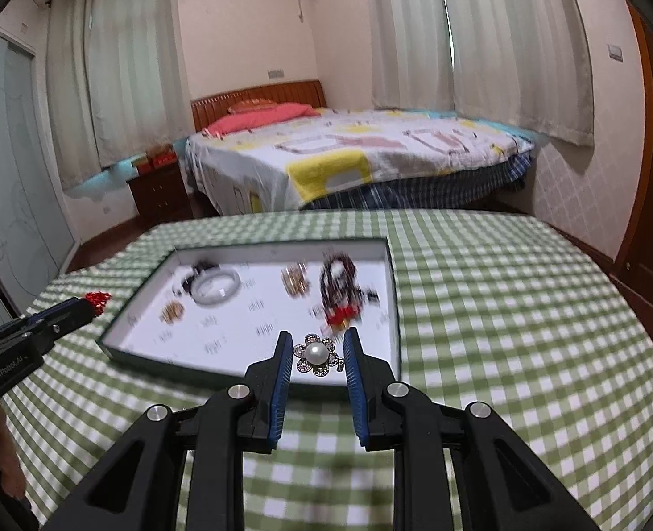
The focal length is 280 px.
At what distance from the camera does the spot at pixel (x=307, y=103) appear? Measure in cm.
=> 251.8 centimetres
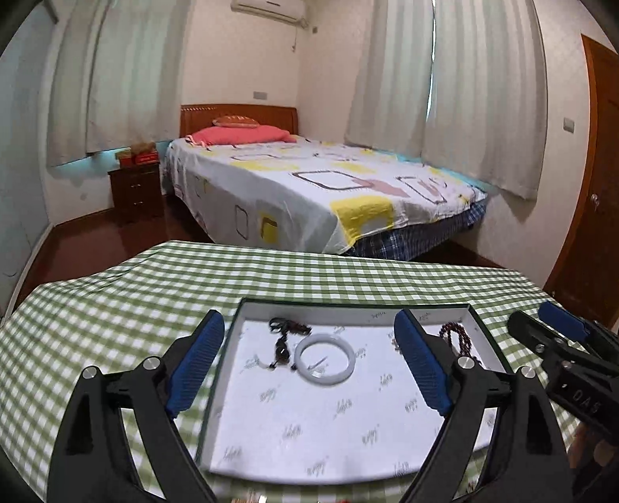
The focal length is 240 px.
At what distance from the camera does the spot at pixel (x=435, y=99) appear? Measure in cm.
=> 136.0 centimetres
